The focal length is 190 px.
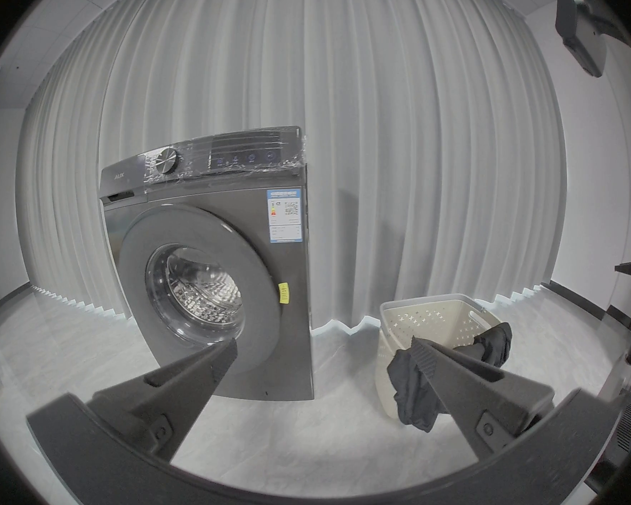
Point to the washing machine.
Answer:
(213, 260)

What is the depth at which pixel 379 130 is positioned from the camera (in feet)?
2.402

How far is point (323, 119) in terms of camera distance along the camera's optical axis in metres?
0.686

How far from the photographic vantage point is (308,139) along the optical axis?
68.2 centimetres

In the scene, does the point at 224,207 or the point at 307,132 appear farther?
the point at 307,132

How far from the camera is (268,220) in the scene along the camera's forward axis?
0.380 m

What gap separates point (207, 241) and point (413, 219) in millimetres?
840

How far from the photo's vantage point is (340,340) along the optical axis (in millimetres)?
911

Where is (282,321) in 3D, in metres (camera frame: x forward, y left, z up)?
(0.455, 0.085, -0.175)

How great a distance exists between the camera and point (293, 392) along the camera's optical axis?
55.3 cm

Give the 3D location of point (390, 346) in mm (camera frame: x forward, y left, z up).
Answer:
(463, -208, -263)

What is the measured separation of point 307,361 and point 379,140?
934 millimetres

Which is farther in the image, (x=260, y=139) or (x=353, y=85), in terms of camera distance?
(x=353, y=85)

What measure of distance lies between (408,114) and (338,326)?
1136 mm

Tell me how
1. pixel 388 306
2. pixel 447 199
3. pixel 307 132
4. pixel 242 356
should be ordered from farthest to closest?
1. pixel 447 199
2. pixel 307 132
3. pixel 388 306
4. pixel 242 356

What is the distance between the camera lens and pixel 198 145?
32.6 cm

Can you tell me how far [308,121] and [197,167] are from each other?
1.734ft

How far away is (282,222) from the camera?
1.255 feet
